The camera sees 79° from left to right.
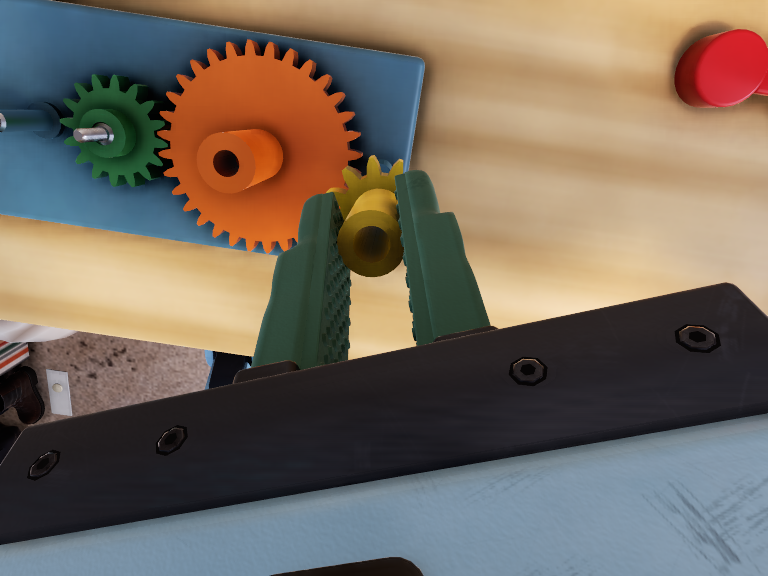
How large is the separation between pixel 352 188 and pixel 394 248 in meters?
0.04

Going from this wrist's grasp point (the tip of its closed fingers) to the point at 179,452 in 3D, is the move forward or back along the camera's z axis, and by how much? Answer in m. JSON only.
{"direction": "back", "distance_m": 0.087}

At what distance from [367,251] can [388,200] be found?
19mm

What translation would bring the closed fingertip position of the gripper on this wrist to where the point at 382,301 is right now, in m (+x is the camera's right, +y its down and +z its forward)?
(0.003, 0.034, 0.130)

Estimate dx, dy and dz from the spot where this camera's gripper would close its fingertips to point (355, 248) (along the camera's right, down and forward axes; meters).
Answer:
(-0.004, 0.014, -0.016)

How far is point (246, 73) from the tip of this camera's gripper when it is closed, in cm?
11.6

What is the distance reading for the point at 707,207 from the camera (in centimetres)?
25.3

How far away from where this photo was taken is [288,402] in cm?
6.6

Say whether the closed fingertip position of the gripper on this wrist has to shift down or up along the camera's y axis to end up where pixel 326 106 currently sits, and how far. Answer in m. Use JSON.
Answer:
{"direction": "up", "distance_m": 0.061}

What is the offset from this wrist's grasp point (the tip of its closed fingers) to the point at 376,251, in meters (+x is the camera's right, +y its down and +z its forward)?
(0.002, 0.014, -0.007)

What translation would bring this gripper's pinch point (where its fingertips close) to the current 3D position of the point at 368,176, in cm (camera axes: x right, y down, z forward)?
(-0.2, -1.4, 1.4)

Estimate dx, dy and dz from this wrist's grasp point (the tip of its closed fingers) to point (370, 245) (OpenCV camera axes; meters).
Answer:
(0.000, 0.012, -0.001)

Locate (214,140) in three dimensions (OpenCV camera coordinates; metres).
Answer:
(-0.067, -0.059, 0.184)

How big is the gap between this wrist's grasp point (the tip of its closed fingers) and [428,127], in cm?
11.4

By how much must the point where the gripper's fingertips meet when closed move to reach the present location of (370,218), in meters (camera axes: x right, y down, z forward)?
(0.000, 0.006, -0.022)

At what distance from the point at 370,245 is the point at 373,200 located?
0.60 inches

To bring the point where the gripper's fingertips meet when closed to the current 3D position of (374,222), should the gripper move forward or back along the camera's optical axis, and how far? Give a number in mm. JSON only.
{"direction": "back", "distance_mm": 22}

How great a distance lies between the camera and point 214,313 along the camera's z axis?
0.29 metres

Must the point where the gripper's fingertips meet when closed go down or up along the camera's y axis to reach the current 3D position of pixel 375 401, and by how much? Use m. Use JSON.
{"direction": "down", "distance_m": 0.041}

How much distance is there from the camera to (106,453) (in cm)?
6.7
